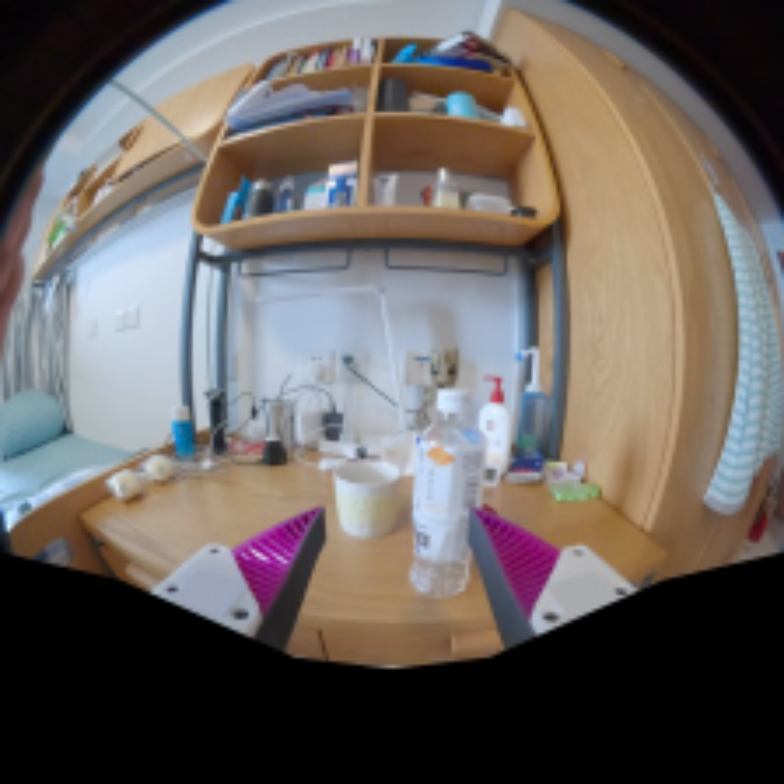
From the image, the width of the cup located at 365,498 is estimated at 7.9 centimetres.
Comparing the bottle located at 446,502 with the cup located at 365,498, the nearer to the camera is the bottle.
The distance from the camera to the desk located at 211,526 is 34.7 centimetres.
